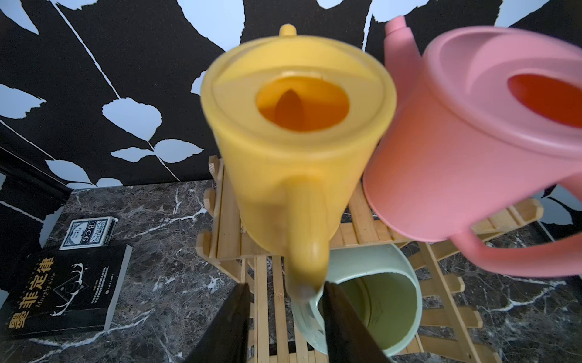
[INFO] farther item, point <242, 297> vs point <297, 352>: point <297, 352>
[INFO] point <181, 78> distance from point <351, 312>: 385 mm
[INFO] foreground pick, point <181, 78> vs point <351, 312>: point <351, 312>
